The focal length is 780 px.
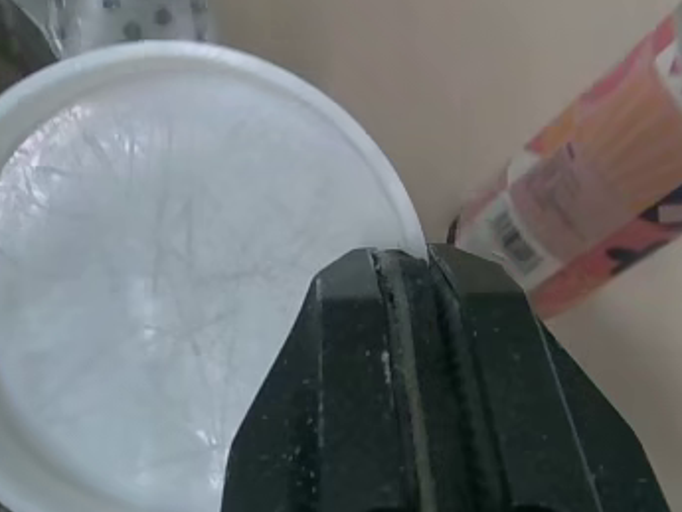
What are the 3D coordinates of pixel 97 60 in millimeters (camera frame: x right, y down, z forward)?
(-34, -28, 107)

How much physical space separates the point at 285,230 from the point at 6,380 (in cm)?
4.3

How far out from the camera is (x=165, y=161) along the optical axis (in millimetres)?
111

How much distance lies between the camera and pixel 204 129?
0.365 feet

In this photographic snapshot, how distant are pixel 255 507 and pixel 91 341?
0.186 ft

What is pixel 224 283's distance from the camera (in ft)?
0.366

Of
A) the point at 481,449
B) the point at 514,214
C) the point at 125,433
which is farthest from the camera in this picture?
the point at 514,214

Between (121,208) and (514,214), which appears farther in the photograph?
(514,214)

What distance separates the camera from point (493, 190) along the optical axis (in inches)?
13.11

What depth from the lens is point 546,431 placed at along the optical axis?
2.45 inches

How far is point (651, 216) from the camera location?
0.282 meters

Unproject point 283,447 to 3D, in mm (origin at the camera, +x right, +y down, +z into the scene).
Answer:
(-5, 16, 64)

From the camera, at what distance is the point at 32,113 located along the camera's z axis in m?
0.106

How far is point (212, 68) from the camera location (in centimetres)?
11.0

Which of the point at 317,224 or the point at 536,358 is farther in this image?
the point at 317,224

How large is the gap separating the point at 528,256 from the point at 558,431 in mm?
269
